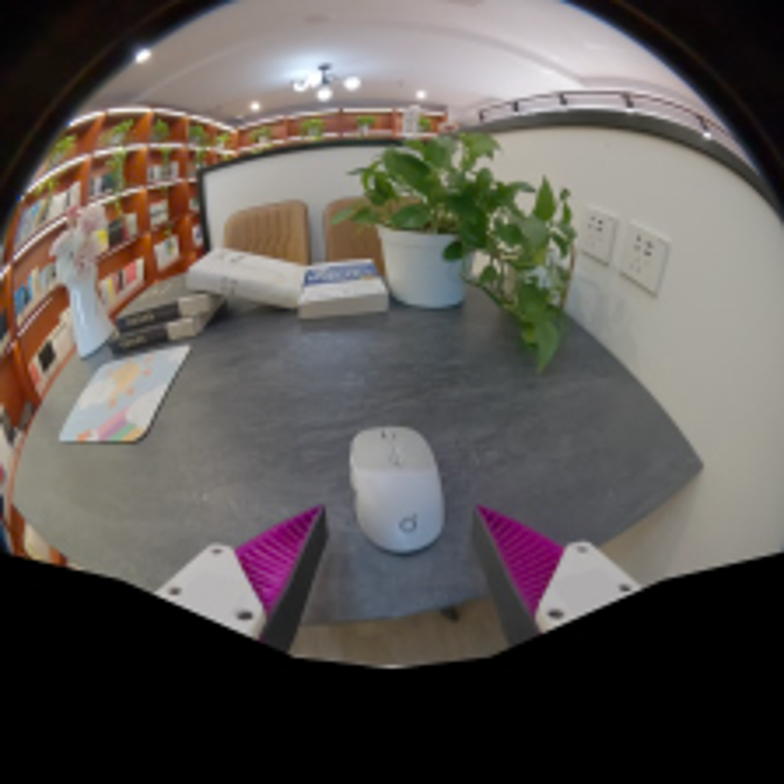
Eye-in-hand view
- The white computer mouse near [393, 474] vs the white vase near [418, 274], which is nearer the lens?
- The white computer mouse.
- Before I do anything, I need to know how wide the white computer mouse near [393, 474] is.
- 6 cm.
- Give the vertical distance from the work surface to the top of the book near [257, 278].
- 10 cm.
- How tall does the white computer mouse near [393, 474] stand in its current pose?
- 4 cm.
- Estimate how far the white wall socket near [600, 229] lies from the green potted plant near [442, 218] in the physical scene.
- 28 cm.
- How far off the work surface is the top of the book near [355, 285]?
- 3 cm.
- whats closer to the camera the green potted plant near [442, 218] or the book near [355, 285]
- The green potted plant.
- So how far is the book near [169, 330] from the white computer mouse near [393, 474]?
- 47 cm.
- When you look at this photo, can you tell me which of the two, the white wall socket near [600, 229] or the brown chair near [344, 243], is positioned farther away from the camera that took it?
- The brown chair.
